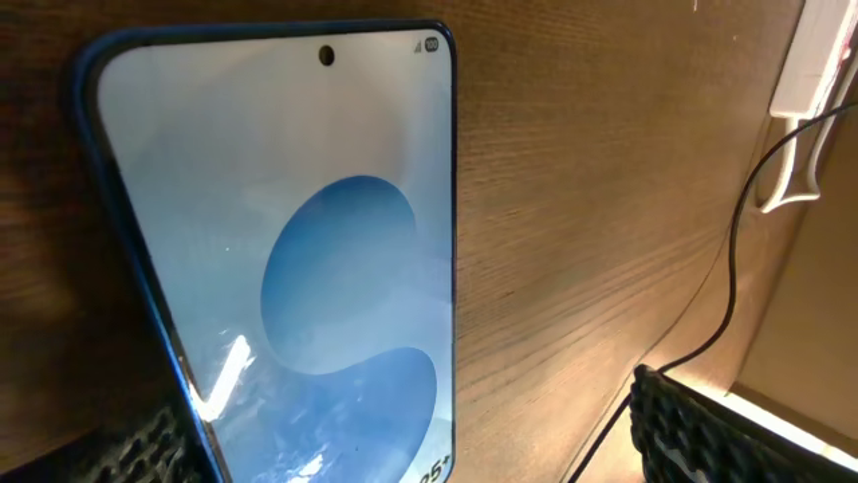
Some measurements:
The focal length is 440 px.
- Next target the phone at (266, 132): what gripper-frame move gets the fingertips there in mm? Digits only. Count right and up and forward as positive.
= (-29, +55, +10)
